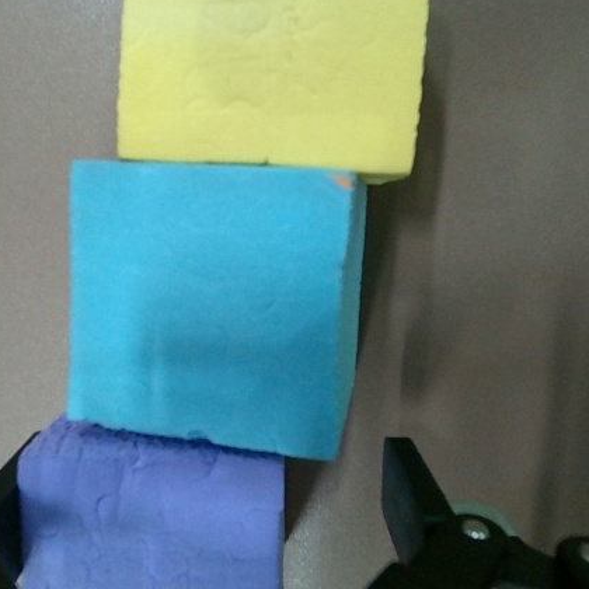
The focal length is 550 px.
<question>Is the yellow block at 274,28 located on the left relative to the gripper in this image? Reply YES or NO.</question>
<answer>NO</answer>
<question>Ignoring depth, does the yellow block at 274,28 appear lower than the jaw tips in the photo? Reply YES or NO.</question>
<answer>NO</answer>
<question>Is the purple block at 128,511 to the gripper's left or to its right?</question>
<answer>Left</answer>
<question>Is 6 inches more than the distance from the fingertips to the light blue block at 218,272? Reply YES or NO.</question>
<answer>YES</answer>
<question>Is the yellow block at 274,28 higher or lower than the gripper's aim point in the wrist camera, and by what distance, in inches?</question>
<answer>4.5 inches up</answer>
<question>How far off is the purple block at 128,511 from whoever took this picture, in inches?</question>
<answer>4.6 inches</answer>
